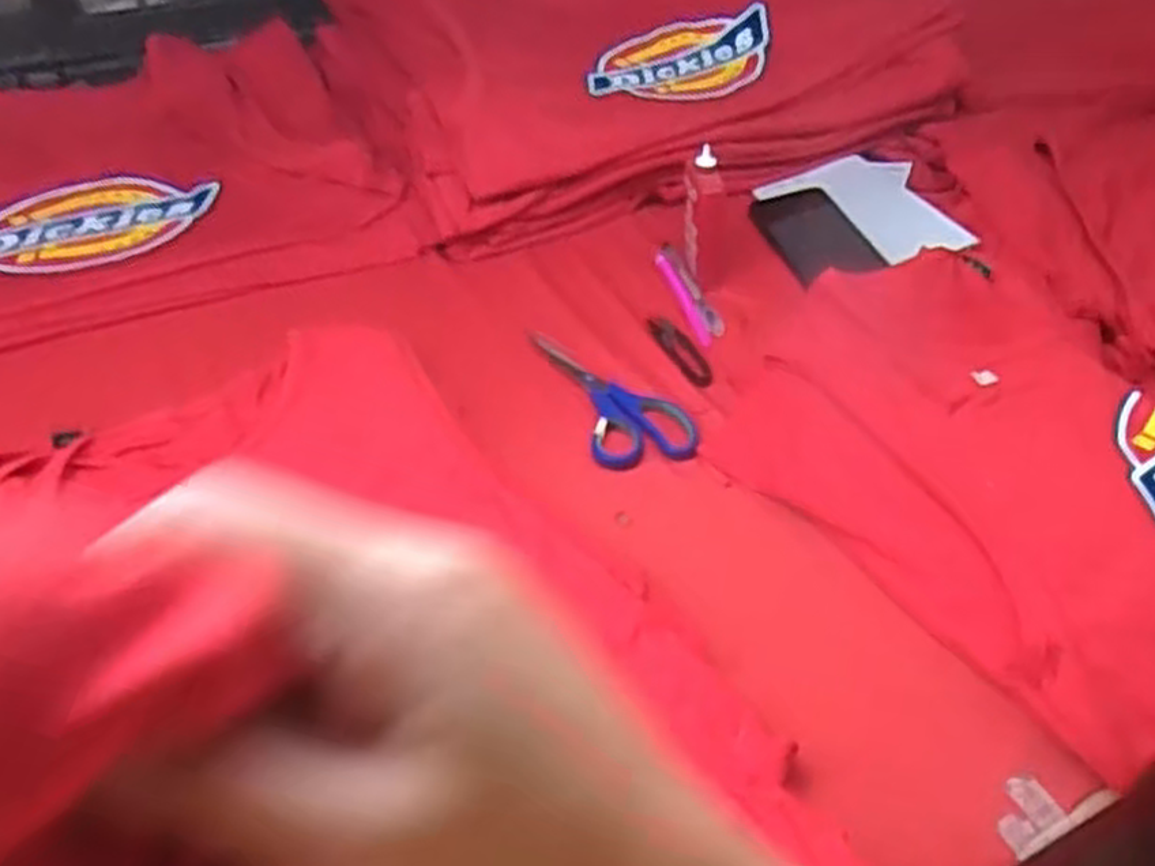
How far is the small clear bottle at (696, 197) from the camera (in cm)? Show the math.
Edges: (703, 143), (700, 282)
True size across the view ≈ 11.9 cm
Apparent size = √((703 − 700)² + (282 − 143)²) = 139 px
Focal length ≈ 1040 px
Depth = focal length × true size / apparent size = 1040 × 11.9 / 139 = 89.0 cm
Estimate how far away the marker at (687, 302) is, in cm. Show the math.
Edges: (662, 248), (712, 341)
True size across the view ≈ 9.2 cm
Apparent size = √((712 − 662)² + (341 − 248)²) = 106 px
Depth = focal length × true size / apparent size = 1040 × 9.2 / 106 = 90.3 cm
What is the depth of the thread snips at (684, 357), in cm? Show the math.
Edges: (652, 317), (711, 385)
True size across the view ≈ 7.3 cm
Apparent size = √((711 − 652)² + (385 − 317)²) = 90 px
Depth = focal length × true size / apparent size = 1040 × 7.3 / 90 = 84.4 cm
